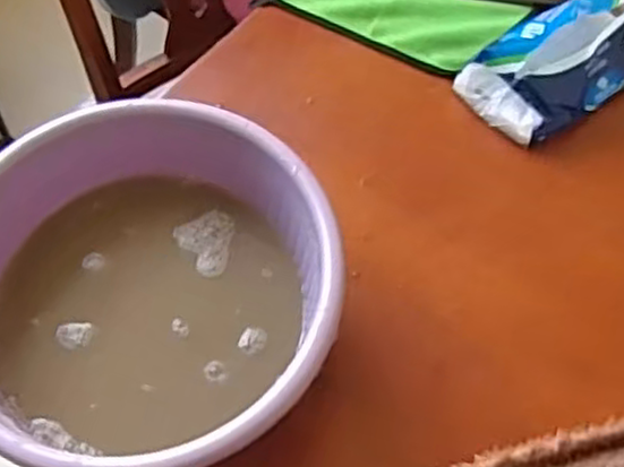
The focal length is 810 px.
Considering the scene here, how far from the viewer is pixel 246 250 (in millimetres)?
658

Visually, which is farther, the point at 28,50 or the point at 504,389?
the point at 28,50

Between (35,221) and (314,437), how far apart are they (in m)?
0.28

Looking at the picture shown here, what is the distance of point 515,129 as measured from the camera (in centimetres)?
74.6

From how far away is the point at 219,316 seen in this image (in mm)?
631

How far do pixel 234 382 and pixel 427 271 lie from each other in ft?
0.63

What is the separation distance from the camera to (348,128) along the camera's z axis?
76.4cm

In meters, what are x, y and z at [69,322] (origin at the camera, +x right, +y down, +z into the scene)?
(-0.190, 0.071, 0.625)

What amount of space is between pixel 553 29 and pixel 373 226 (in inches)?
9.40

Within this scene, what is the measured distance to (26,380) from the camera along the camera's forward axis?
1.979 ft

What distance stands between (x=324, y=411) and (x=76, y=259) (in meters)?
0.23

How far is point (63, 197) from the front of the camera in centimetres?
66.2

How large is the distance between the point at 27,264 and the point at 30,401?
0.12m

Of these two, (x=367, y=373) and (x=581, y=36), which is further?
(x=581, y=36)

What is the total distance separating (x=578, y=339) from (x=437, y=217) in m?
0.15

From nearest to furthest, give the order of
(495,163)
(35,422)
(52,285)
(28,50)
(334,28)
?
(35,422) < (52,285) < (495,163) < (334,28) < (28,50)

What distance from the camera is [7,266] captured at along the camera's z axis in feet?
2.11

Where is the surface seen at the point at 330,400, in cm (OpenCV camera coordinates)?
(1.3, 12.8, 63.6)

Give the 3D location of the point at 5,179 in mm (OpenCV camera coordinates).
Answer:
(-241, -42, 617)

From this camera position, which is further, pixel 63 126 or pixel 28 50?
pixel 28 50

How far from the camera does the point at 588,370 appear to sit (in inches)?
25.64

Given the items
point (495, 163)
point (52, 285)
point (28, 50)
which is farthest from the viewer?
point (28, 50)

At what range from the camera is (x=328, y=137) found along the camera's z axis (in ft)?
2.48
